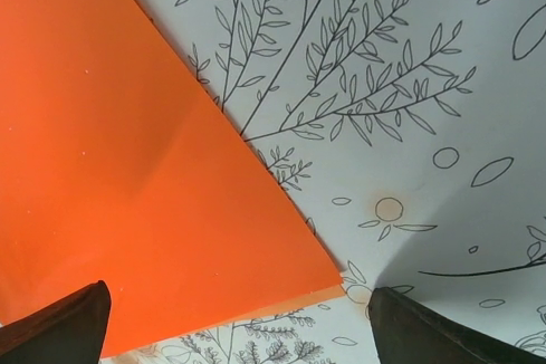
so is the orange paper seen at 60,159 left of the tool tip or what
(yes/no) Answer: yes
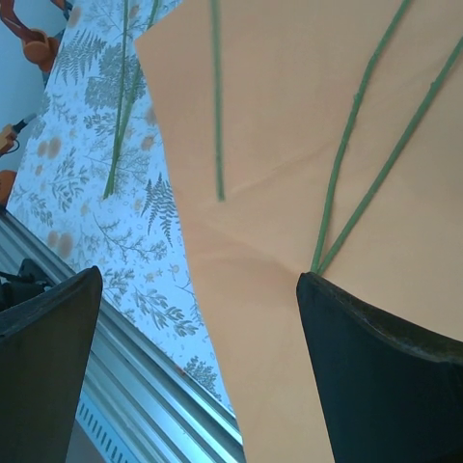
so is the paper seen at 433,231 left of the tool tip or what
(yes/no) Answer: no
